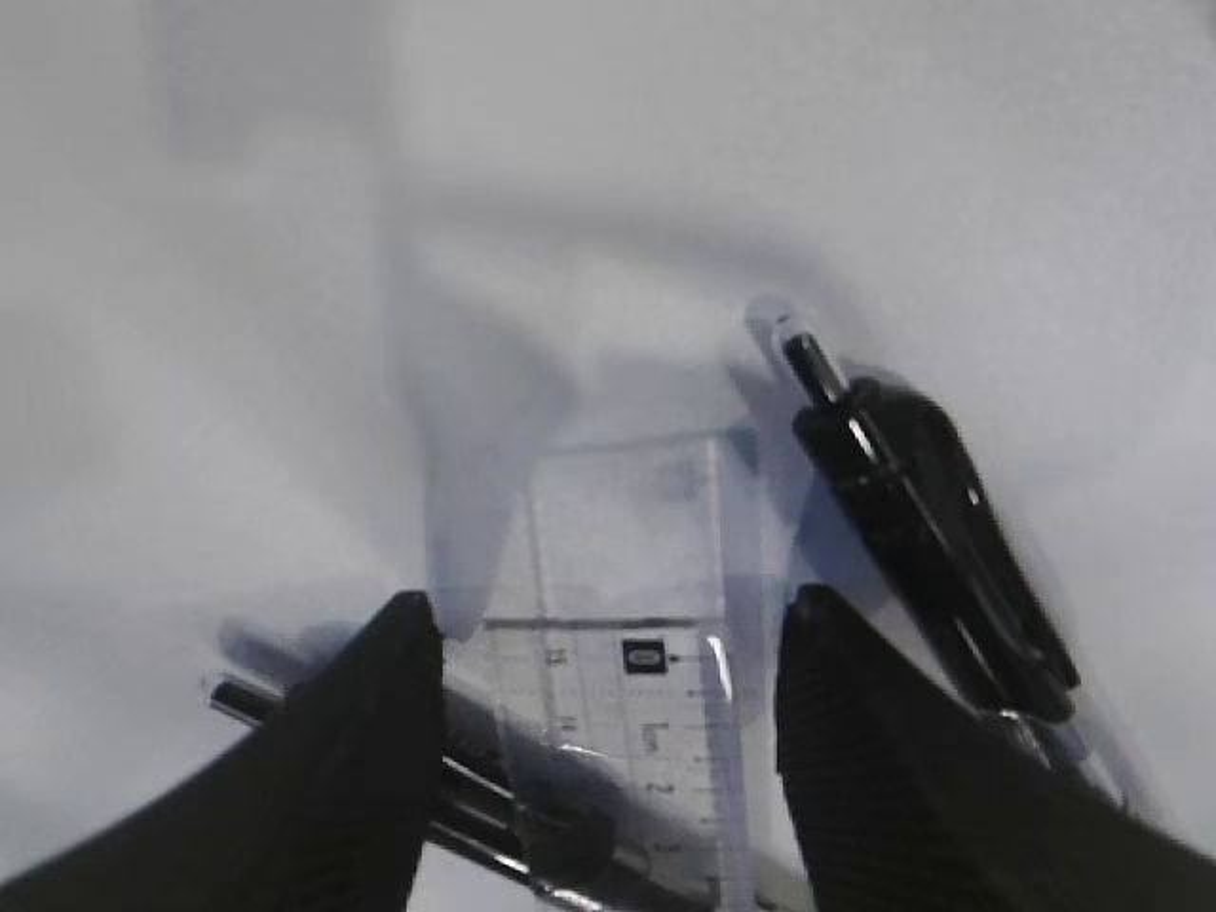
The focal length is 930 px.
Give me the width of the black pen seen at (884, 445), please. Roughly is fine. Answer: Around 14 millimeters
